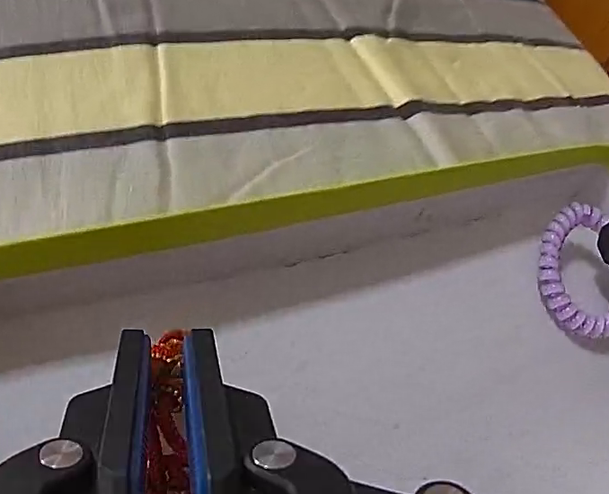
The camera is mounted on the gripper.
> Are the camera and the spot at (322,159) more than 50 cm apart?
no
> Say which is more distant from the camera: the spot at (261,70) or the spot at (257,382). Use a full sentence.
Of the spot at (261,70) and the spot at (257,382), the one with the larger depth is the spot at (261,70).
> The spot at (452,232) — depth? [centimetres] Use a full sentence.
The distance between the camera and the spot at (452,232) comes out to 19.7 cm.
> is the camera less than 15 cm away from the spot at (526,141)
no
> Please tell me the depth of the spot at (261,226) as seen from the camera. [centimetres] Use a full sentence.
The image puts the spot at (261,226) at a depth of 14.8 cm.
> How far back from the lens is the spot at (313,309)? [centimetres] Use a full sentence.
The distance between the lens and the spot at (313,309) is 16.4 cm.
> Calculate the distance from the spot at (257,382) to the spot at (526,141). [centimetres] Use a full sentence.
A straight line from the spot at (257,382) to the spot at (526,141) would be 19.1 cm long.
